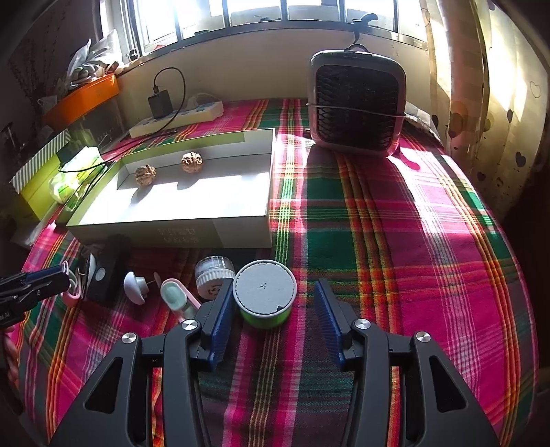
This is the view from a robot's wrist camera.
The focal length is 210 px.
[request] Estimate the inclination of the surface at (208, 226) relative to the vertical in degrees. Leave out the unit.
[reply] 2
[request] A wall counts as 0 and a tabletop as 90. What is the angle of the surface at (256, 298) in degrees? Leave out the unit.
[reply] 81
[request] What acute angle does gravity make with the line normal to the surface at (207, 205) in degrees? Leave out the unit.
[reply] 2
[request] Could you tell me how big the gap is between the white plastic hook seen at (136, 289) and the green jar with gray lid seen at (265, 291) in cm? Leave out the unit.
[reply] 7
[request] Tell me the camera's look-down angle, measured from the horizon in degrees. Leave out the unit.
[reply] 47
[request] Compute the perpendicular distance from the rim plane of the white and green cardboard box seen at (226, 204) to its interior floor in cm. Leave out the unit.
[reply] 3
